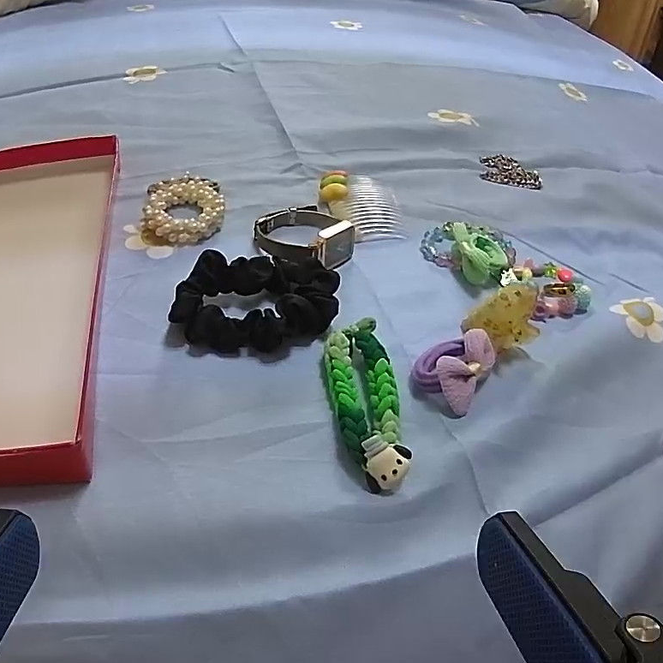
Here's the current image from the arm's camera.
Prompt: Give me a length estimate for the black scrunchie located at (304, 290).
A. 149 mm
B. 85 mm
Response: B

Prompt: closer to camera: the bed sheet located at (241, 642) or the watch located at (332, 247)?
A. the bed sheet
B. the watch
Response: A

